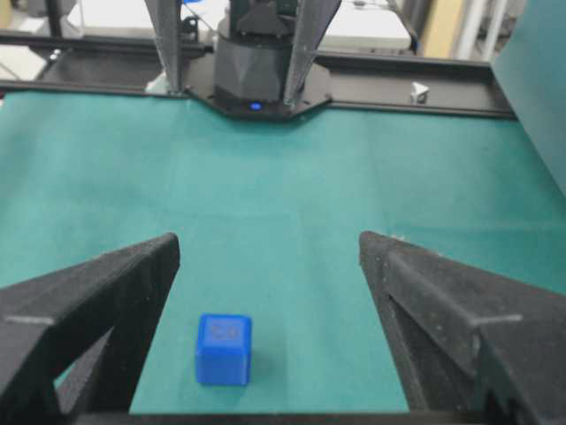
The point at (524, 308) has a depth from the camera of ten centimetres.
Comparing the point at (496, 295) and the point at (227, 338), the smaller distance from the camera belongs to the point at (496, 295).
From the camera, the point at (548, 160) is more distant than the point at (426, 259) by fifty-six centimetres.
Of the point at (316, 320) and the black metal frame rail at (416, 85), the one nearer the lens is the point at (316, 320).
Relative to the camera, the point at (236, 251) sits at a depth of fifty-five centimetres.
